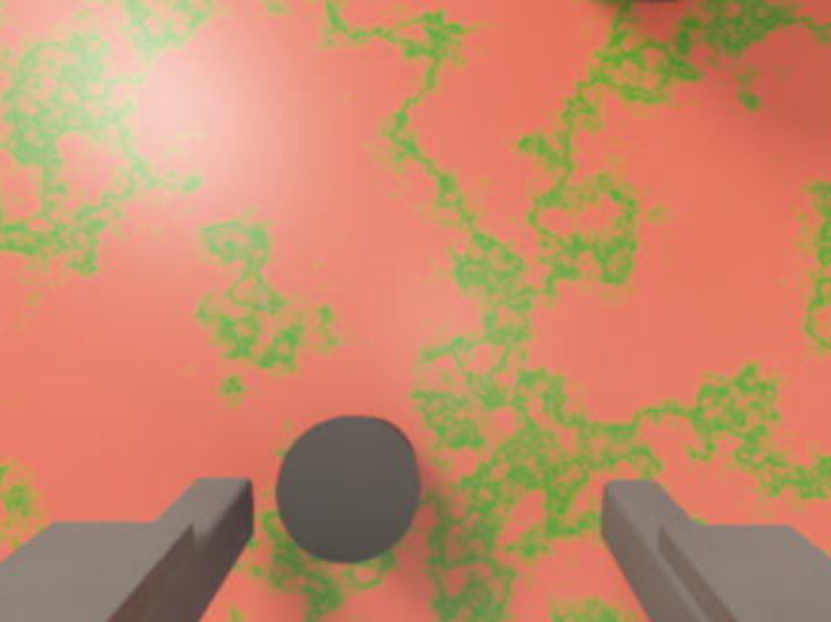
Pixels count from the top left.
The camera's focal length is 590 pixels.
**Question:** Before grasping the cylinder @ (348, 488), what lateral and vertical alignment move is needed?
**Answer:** Approximately 1.5 centimeters left and 1.4 centimeters up.

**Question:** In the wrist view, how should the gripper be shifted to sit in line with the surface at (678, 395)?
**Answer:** It needs 7.3 centimeters right and 1.7 centimeters up.

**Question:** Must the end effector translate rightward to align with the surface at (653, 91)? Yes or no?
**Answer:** yes

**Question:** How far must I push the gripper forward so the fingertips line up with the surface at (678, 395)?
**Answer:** Roughly 3.6 centimeters ahead of the tips.

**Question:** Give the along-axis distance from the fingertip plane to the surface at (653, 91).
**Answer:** Approximately 6.4 centimeters.

